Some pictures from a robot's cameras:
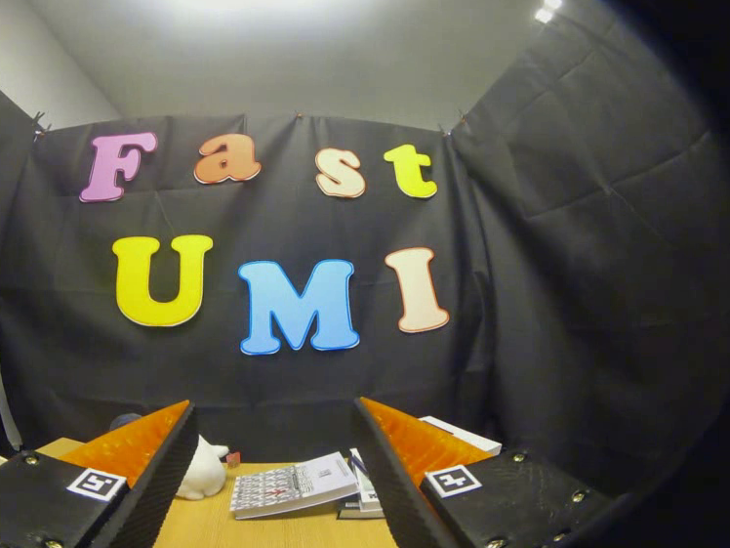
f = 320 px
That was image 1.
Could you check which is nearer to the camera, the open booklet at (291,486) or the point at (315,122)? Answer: the open booklet at (291,486)
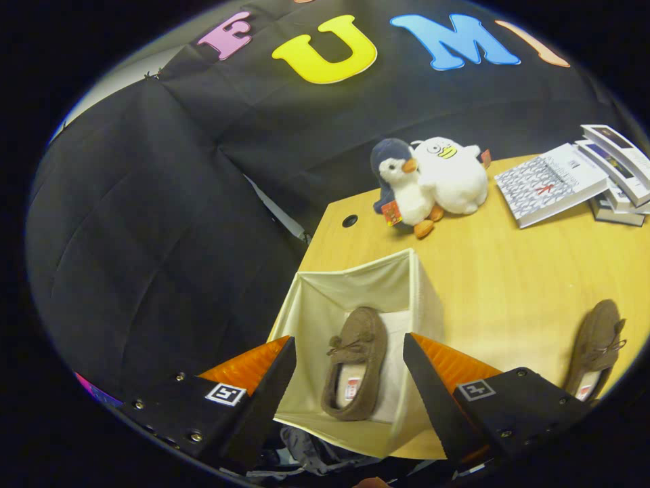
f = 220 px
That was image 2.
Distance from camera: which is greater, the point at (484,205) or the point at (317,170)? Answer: the point at (317,170)
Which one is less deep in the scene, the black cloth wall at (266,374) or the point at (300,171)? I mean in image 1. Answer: the black cloth wall at (266,374)
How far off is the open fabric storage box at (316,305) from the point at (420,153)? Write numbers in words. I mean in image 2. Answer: forty-one centimetres
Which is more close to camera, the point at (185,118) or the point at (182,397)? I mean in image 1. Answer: the point at (182,397)
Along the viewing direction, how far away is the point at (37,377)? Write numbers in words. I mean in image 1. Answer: fifty-six centimetres
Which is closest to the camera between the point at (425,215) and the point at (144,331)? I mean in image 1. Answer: the point at (144,331)
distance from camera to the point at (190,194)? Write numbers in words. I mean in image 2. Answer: seventy-four centimetres
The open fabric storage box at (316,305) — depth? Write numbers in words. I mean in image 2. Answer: thirty-five centimetres
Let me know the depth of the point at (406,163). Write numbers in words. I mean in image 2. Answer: thirty-eight centimetres
